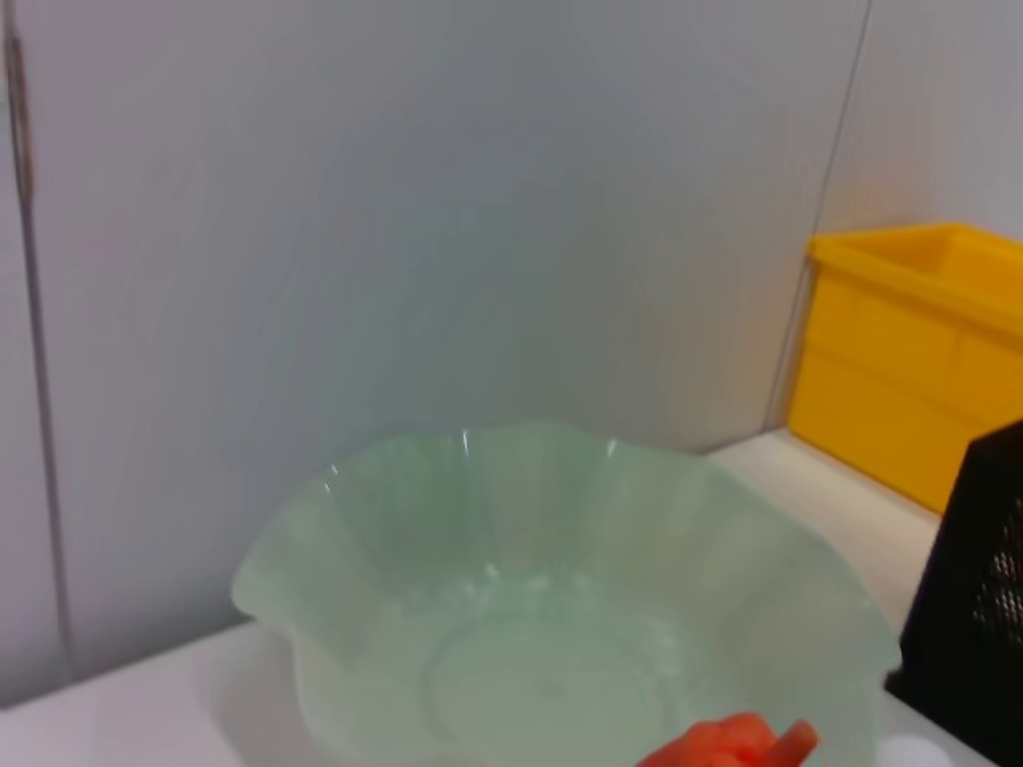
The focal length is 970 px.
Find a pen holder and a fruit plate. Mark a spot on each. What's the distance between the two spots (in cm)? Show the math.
Pen holder: pixel (979, 593), depth ≈ 34.5 cm
Fruit plate: pixel (528, 625), depth ≈ 39.1 cm
Offset across the image ≈ 15.9 cm
Depth offset = 39.1 - 34.5 = 4.6 cm
Distance = sqrt(offset across the image^2 + depth offset^2) = sqrt(15.9^2 + 4.6^2) = 16.6 cm
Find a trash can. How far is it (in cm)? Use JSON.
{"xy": [911, 376], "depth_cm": 50.4}
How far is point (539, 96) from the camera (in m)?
0.380
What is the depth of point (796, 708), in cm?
33.3
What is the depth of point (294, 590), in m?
0.340
